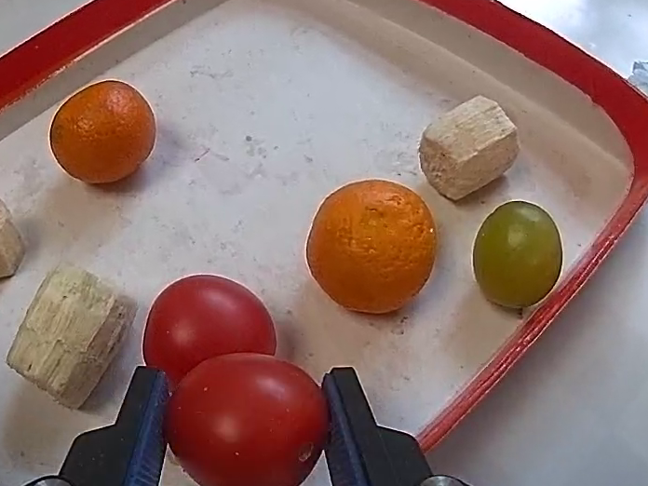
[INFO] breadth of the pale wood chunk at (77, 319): 1.0 in
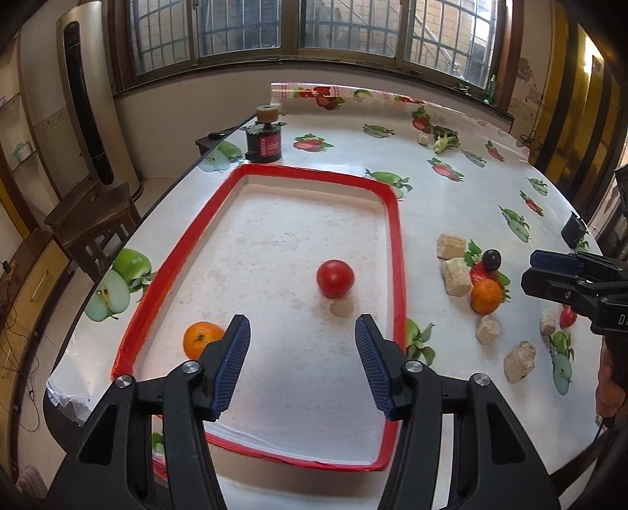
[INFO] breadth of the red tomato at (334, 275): 1.2 in
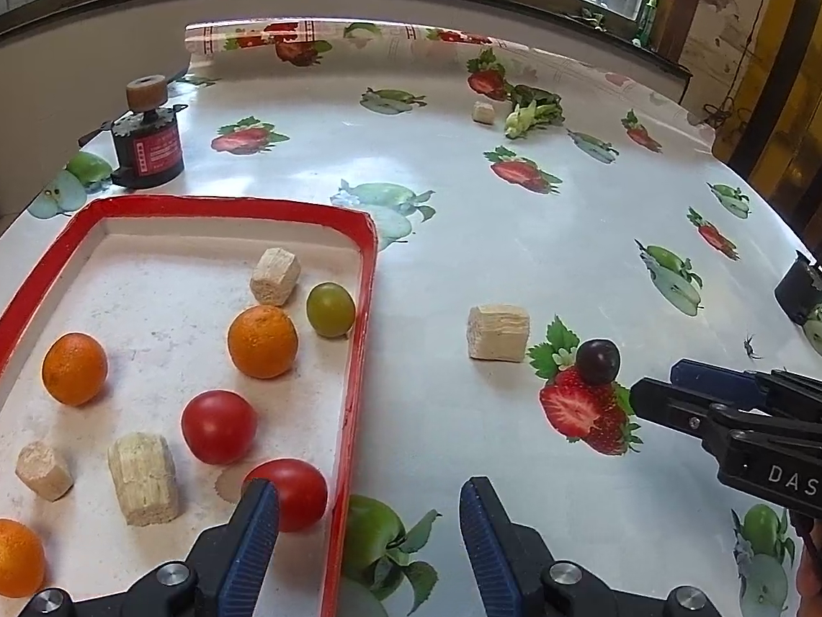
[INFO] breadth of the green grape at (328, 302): 1.0 in
